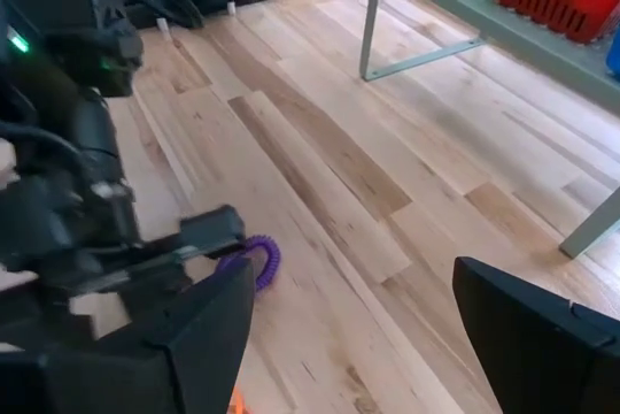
The fingertips lie closer to one of the purple coil and the red basket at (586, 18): the purple coil.
